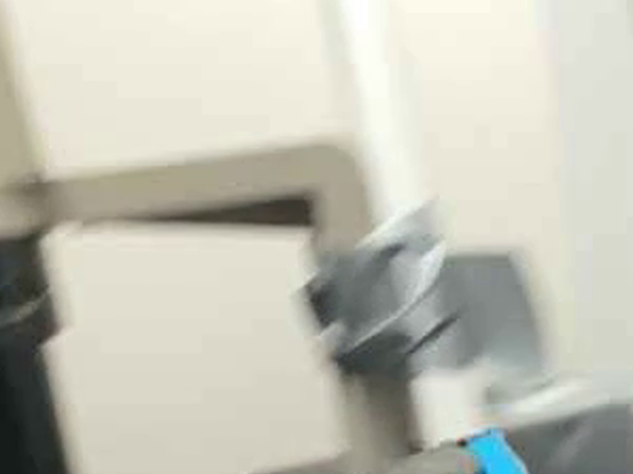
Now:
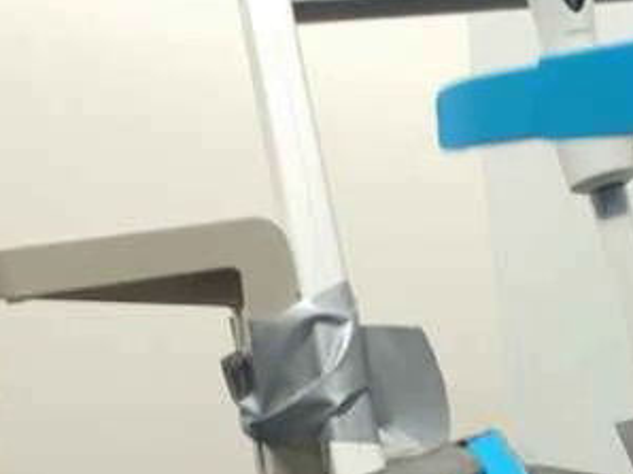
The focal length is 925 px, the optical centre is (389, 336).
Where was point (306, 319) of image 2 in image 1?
[384, 250]
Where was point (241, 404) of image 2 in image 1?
[324, 334]
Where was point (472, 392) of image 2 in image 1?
hidden
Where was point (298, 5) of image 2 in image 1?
out of view
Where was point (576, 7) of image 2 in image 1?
out of view
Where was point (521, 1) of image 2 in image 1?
out of view
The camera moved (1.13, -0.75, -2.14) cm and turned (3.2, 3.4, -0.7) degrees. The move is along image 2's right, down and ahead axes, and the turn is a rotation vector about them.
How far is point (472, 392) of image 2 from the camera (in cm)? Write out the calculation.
Same point in image 1: hidden, so can't triangulate
Depth ≈ 133.2 cm
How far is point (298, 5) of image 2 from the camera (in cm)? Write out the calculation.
Same point in image 1: out of view, so can't triangulate
Depth ≈ 42.0 cm
